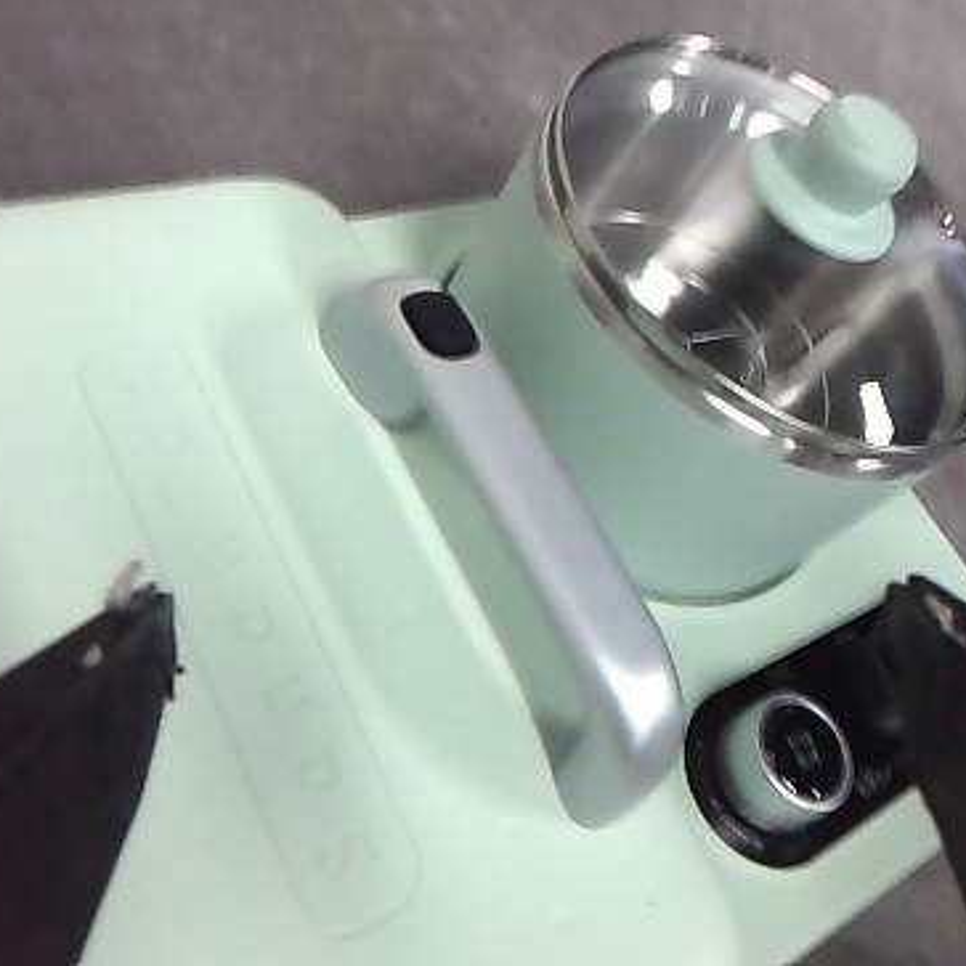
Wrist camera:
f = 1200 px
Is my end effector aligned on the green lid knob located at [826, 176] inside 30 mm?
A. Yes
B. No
B. No
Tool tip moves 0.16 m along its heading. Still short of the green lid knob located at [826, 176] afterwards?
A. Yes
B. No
A. Yes
